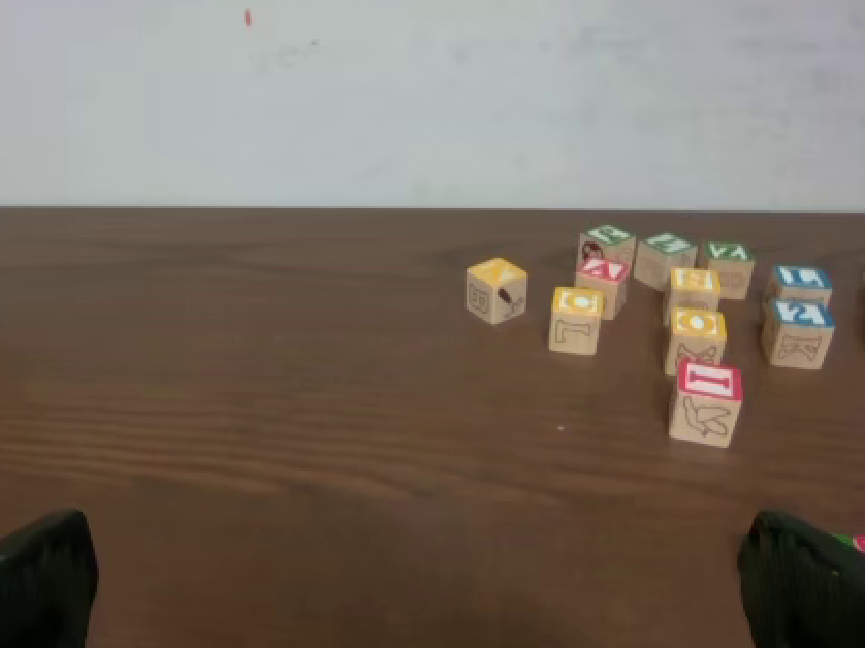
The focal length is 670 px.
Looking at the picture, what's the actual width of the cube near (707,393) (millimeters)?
Edge to edge, the cube near (707,393) spans 30 millimeters.
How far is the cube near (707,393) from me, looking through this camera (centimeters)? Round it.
The cube near (707,393) has a depth from the camera of 33 centimeters.
